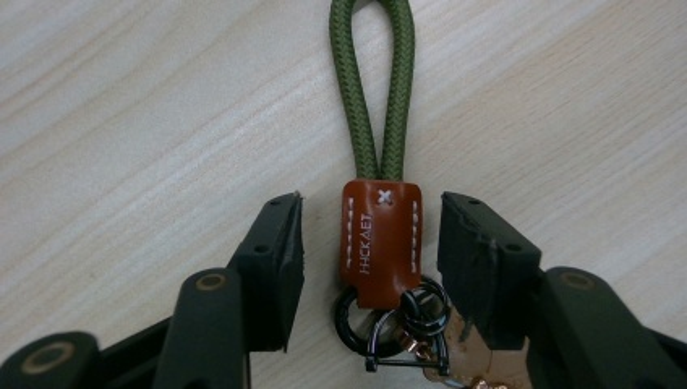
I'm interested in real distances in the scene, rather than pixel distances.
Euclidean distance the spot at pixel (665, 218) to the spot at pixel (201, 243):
16.7cm
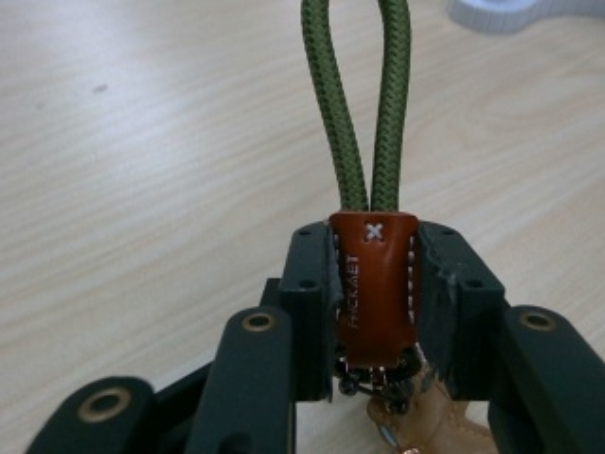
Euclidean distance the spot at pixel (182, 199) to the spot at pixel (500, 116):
18.0cm
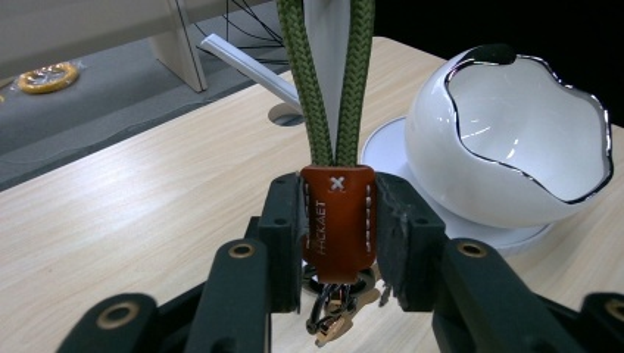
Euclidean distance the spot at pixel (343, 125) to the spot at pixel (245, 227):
19.5cm
